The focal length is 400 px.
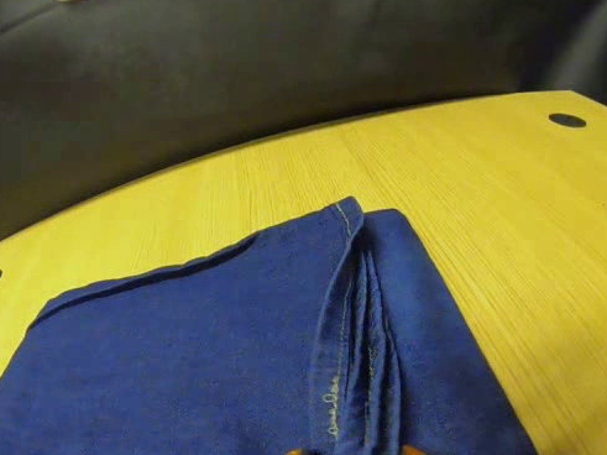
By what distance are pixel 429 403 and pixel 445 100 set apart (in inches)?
19.45

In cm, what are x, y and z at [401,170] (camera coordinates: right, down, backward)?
(9.5, -6.7, -38.4)

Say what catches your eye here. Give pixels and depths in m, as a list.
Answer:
- folded blue jeans (160, 388): 0.197 m

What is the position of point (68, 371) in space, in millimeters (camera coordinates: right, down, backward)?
(-170, 103, -226)

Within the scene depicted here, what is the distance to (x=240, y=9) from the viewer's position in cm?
38.9

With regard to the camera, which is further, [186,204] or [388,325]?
[186,204]

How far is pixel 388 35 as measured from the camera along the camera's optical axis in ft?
1.429

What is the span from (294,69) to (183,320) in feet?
1.188

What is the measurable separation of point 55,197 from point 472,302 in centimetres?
56.3

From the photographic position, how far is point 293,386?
0.584ft

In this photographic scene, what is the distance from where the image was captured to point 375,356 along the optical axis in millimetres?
175

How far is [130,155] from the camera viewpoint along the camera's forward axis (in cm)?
48.8

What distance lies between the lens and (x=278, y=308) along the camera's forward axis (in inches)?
9.11

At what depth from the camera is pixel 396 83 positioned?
0.486 meters

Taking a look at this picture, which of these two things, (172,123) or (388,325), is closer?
(388,325)

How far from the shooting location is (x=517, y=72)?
0.487m

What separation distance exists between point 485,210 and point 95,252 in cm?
38.6

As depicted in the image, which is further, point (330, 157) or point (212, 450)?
point (330, 157)
